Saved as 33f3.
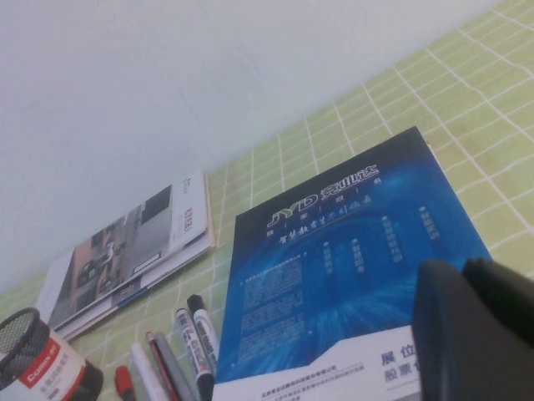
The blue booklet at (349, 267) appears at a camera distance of 14.9 in.
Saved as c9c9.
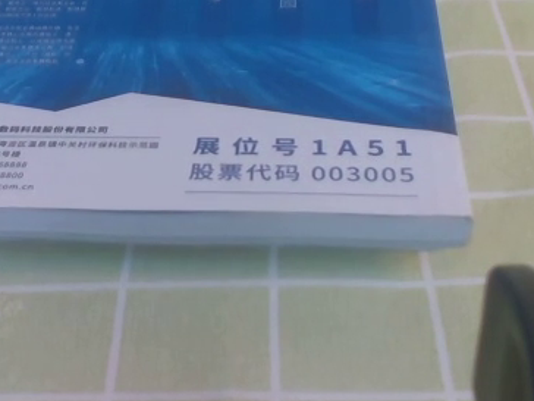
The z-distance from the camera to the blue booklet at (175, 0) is 13.2 in.
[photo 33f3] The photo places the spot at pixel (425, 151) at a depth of 17.3 in.
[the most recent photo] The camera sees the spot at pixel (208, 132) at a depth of 11.1 in.
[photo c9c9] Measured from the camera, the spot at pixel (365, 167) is 10.6 in away.
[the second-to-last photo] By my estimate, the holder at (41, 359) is 18.5 in from the camera.
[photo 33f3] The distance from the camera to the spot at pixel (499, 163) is 16.6 in.
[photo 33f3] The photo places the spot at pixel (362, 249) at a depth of 15.2 in.
